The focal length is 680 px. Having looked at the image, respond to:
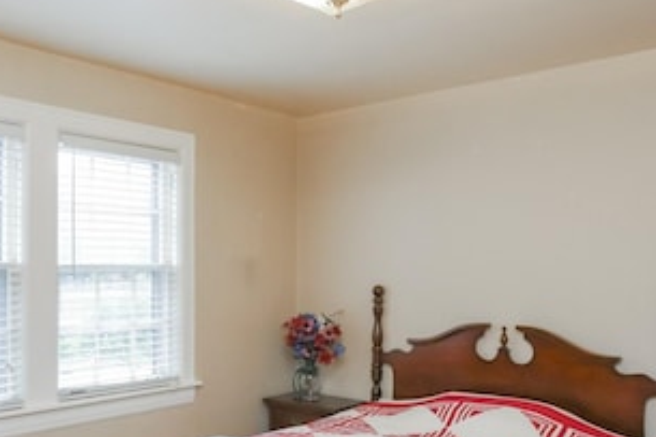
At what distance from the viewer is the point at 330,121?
472 centimetres

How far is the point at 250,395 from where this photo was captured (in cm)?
430

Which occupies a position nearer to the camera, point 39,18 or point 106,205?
point 39,18

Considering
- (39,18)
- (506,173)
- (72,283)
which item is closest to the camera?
(39,18)

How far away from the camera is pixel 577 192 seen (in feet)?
12.5

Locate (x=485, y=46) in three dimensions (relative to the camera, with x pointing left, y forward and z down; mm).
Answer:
(-707, 3473, -796)

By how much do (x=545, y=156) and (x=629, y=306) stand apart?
2.86 feet

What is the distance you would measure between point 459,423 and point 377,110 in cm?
199

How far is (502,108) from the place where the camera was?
13.3ft

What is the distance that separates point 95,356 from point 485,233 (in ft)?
7.40

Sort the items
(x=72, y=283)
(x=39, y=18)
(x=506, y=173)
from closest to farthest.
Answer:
(x=39, y=18) < (x=72, y=283) < (x=506, y=173)

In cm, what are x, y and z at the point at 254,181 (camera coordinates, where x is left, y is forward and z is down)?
(49, 445, -23)

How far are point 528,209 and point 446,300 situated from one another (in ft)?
2.22

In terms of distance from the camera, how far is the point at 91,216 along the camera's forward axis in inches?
135

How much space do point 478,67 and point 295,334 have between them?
1874 mm

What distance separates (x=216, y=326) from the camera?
4080 millimetres

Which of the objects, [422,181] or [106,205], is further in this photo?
[422,181]

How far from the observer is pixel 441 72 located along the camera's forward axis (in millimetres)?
3881

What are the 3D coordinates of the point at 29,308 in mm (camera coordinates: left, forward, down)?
(1421, 3052, 427)

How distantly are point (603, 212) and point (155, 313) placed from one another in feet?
7.84

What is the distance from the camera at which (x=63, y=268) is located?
3.26 metres

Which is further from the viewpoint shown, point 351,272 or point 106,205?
point 351,272

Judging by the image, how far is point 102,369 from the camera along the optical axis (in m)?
3.43
